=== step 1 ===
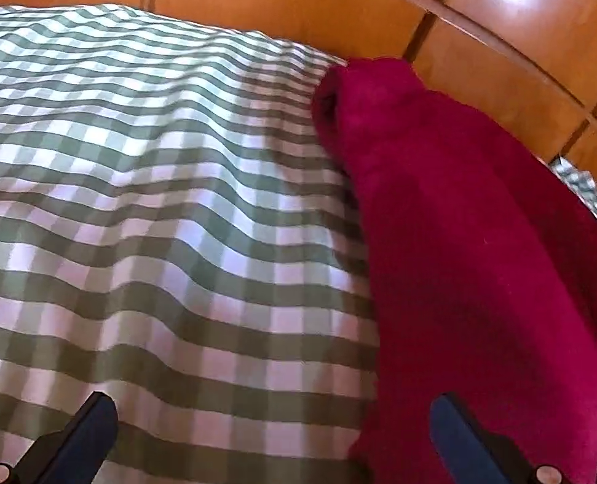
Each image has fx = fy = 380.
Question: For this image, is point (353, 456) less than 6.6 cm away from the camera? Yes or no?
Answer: No.

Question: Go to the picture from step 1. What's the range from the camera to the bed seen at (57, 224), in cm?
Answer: About 17.1 cm.

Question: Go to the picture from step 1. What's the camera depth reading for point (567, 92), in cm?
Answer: About 53.0 cm.

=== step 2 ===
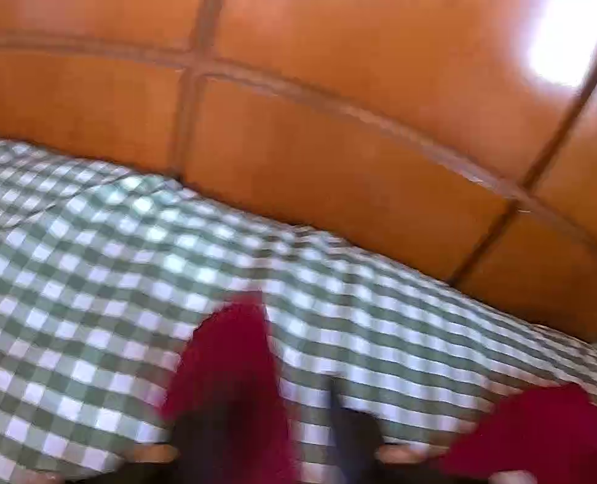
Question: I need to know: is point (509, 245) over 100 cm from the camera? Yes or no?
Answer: No.

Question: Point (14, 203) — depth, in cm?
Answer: About 28.1 cm.

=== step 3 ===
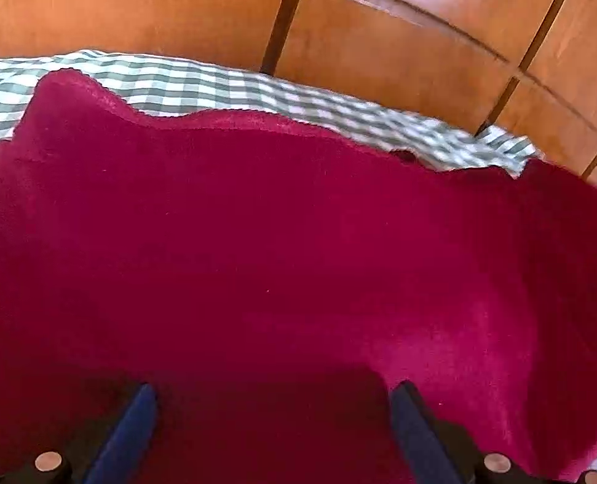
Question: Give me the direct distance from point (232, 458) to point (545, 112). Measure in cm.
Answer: About 76.9 cm.

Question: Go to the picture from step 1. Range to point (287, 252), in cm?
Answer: About 21.2 cm.

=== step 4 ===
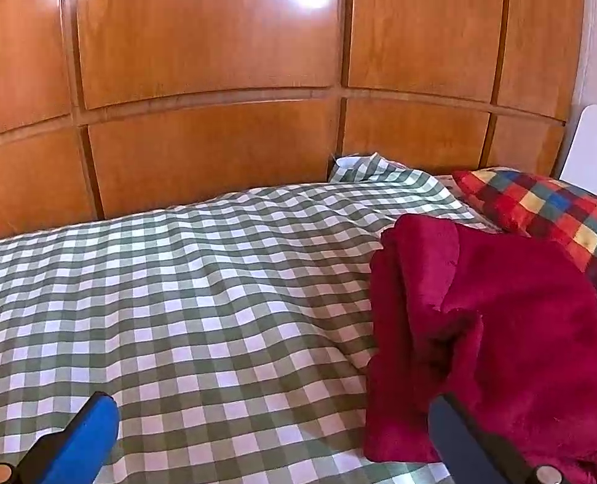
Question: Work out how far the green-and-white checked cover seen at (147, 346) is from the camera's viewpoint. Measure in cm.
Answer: About 27.9 cm.

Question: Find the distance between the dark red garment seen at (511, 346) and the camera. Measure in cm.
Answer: About 22.9 cm.

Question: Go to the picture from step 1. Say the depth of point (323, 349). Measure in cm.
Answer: About 17.4 cm.

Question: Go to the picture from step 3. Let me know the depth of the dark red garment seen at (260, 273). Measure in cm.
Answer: About 15.1 cm.

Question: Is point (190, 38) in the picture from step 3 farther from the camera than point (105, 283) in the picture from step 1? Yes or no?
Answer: Yes.

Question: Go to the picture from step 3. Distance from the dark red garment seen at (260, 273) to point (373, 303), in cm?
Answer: About 5.0 cm.

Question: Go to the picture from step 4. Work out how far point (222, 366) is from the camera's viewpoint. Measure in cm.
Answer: About 27.0 cm.

